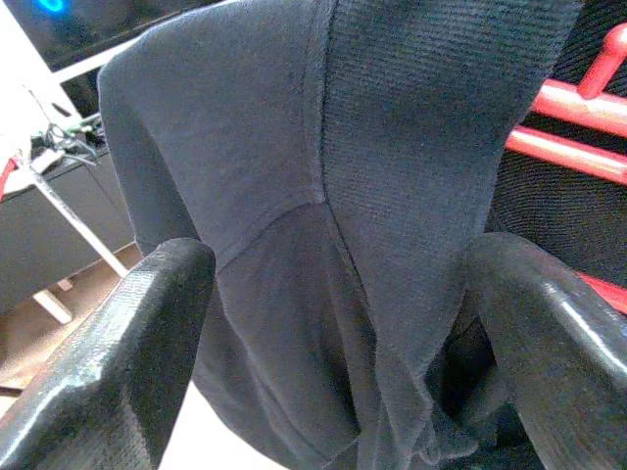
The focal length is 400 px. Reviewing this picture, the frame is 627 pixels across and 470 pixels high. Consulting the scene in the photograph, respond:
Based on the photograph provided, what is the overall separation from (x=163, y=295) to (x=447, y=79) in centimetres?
7.6

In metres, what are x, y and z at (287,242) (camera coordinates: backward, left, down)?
(-0.155, 0.011, 0.003)

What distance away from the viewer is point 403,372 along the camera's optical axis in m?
0.135

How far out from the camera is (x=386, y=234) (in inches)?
4.51

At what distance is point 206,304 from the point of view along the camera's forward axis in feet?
0.293

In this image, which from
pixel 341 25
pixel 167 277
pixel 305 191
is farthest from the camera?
pixel 305 191

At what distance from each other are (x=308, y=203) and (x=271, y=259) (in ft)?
0.120

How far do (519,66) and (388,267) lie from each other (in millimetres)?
61

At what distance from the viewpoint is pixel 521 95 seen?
86mm

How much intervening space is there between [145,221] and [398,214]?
141mm

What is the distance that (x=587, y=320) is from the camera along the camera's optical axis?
0.203ft

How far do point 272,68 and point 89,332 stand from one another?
3.44 inches

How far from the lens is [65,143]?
1134 mm

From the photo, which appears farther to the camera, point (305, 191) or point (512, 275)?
point (305, 191)

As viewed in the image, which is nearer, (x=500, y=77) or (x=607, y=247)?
(x=500, y=77)

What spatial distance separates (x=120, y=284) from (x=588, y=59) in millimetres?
111

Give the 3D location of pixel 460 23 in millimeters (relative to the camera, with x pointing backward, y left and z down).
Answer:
(-84, -31, -45)

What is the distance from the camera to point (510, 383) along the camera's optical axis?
76 millimetres

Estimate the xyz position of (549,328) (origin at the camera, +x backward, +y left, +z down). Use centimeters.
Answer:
(-6.7, -4.0, 1.6)

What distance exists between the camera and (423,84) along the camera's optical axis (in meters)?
0.092

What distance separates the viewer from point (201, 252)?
0.090 metres

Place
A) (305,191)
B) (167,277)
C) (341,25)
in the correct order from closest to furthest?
1. (167,277)
2. (341,25)
3. (305,191)
